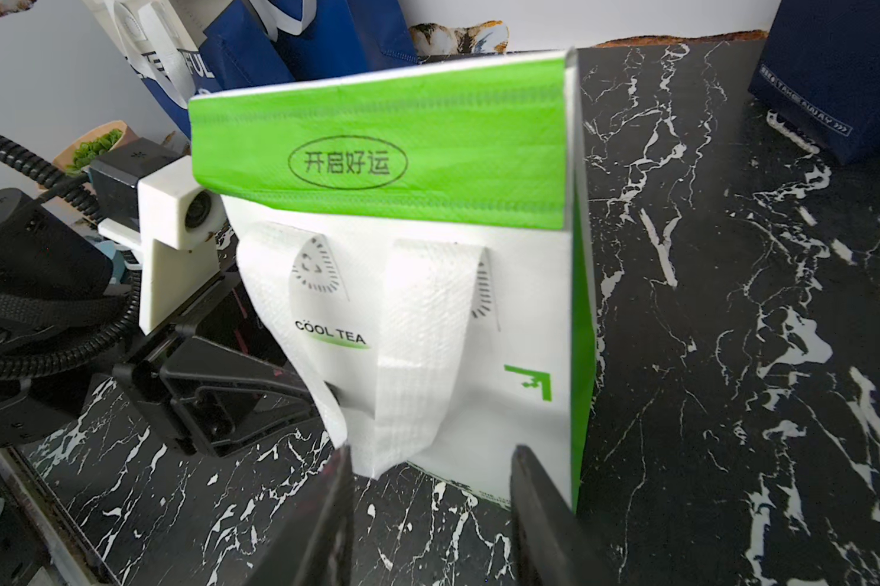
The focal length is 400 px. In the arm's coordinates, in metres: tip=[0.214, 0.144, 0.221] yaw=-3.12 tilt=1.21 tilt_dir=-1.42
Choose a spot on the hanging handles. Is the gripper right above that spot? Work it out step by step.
Hanging handles: at (410, 348)
Spot straight below the gripper: (541, 559)
Gap right in the picture ≈ -0.010 m
Gap up in the picture ≈ 0.033 m
Picture right, in the arm's axes = (cos(yaw), sin(yaw)) = (cos(-3.12), sin(-3.12)) = (-1.000, -0.022)
Picture up, in the arm's axes = (-sin(yaw), cos(yaw)) = (0.022, -1.000)
Move = gap right · picture right + gap up · picture up = -0.010 · (-1.000, -0.022) + 0.033 · (0.022, -1.000) = (0.011, -0.033) m
New position = tip + move = (0.214, 0.144) + (0.011, -0.033) = (0.225, 0.111) m
Distance to move = √(0.011² + (-0.033)²) = 0.035 m
Lined up (within 0.02 m)? 0.035 ≥ 0.02, so no
